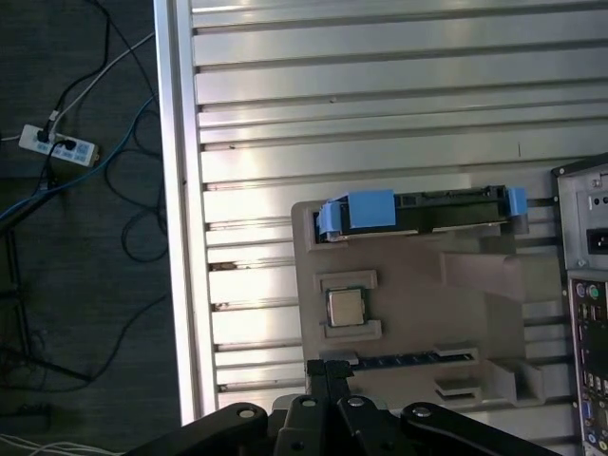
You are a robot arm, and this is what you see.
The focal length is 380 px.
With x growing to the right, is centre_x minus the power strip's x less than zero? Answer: no
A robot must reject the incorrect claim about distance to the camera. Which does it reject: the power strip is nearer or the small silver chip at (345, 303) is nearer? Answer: the power strip is nearer
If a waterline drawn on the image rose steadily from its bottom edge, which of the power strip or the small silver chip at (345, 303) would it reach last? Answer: the power strip
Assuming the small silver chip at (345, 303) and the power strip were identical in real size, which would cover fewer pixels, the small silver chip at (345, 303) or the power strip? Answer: the power strip
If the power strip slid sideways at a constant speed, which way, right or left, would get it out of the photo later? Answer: right
